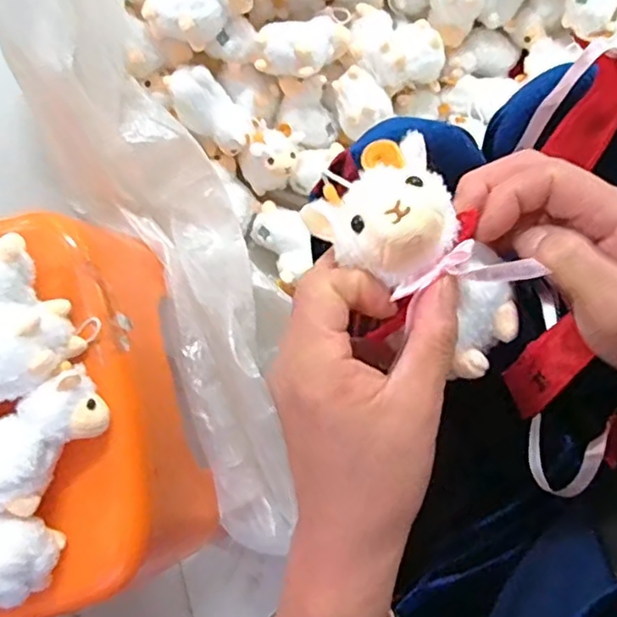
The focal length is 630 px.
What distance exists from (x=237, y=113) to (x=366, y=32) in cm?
19.7

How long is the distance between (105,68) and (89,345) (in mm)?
307

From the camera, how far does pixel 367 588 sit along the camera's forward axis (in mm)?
274

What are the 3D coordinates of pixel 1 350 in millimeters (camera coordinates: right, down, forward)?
(-212, 28, 451)

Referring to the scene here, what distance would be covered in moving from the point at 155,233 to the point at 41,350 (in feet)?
0.923

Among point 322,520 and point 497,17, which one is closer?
point 322,520

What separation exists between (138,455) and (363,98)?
0.499 metres

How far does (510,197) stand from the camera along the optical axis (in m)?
0.275

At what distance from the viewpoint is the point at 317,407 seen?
0.264 meters

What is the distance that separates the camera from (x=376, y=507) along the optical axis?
0.271 m

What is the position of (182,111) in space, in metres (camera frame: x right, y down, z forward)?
(-0.153, -0.241, 0.767)

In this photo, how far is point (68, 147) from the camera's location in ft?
2.130

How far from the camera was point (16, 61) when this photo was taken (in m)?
0.577

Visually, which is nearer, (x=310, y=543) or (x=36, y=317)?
(x=310, y=543)

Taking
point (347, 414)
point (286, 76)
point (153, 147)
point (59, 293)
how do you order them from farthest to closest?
point (286, 76), point (153, 147), point (59, 293), point (347, 414)

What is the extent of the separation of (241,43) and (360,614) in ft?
2.161

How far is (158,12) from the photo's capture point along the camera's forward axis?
0.708 meters

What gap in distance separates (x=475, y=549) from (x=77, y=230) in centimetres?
40.0

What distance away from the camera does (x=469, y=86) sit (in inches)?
32.25

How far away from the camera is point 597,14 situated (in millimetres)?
740

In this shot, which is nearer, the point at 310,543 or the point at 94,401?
the point at 310,543

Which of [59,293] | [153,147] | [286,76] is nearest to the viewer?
[59,293]

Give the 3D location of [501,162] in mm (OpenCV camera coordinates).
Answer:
(92, -70, 295)
